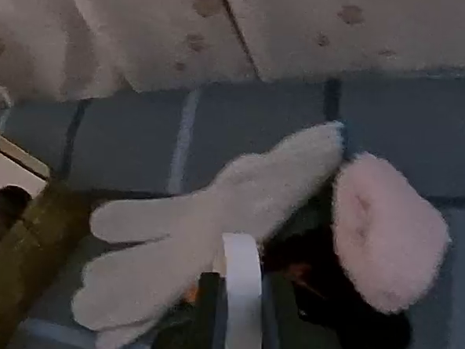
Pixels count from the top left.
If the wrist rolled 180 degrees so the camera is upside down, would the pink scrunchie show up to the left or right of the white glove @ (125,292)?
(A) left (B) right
A
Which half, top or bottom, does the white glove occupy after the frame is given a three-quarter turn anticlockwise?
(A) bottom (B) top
B
